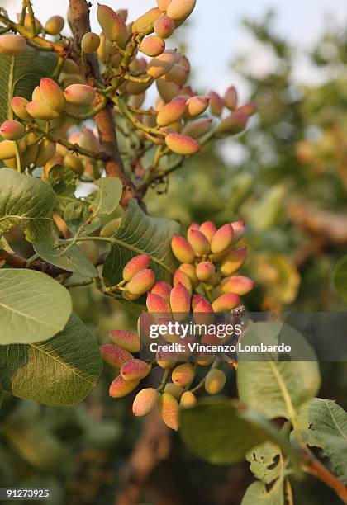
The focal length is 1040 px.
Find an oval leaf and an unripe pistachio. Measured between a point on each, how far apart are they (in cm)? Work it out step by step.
Oval leaf: at (141, 243), depth: about 61.7 cm
Unripe pistachio: at (111, 25), depth: about 59.6 cm
Difference across the image: about 12.6 cm
Depth difference = 61.7 - 59.6 = 2.1 cm
Distance = sqrt(difference across the image^2 + depth difference^2) = sqrt(12.6^2 + 2.1^2) = 12.8 cm
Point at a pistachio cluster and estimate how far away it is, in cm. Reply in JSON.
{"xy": [177, 302], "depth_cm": 57.5}
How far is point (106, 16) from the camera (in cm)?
59.6
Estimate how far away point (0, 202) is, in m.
0.535
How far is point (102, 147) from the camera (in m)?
0.656
